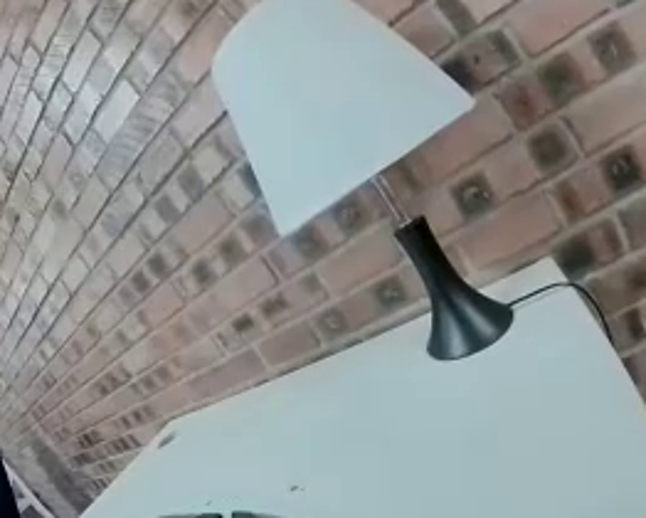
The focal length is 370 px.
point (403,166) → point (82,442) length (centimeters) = 128.4
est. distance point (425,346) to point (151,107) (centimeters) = 52.3
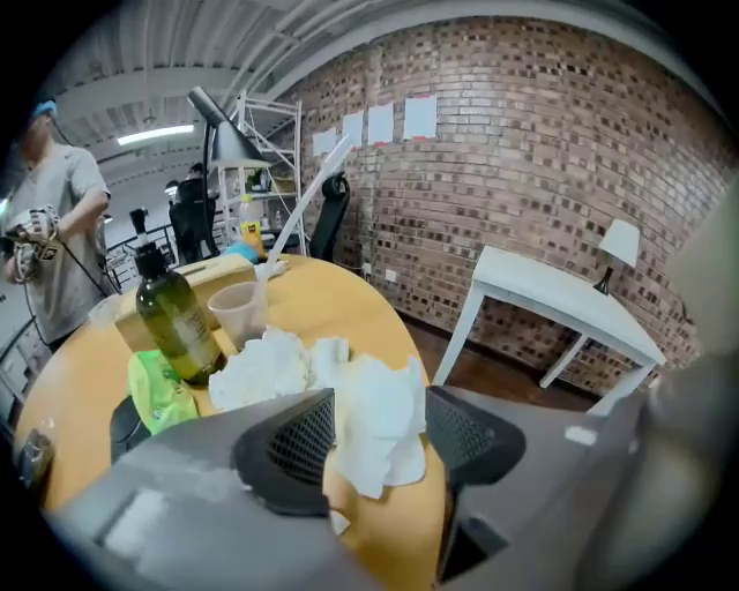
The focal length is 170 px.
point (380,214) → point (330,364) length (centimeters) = 128.8
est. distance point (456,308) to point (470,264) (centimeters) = 33.1
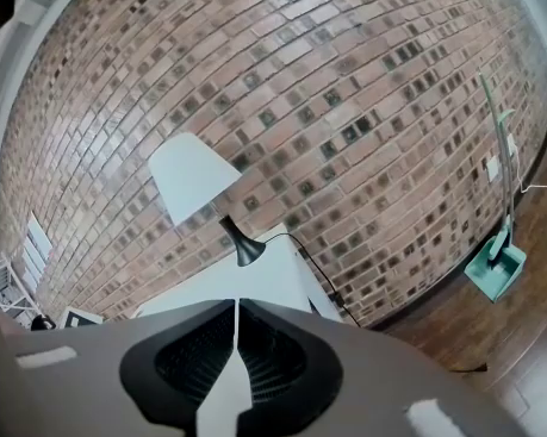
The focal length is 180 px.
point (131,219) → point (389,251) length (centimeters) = 98.9
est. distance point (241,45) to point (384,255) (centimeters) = 85.1
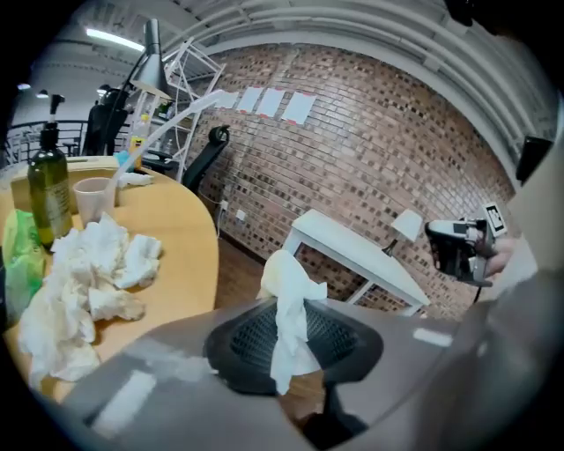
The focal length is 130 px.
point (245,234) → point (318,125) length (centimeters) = 123.9
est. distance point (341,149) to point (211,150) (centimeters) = 105.1
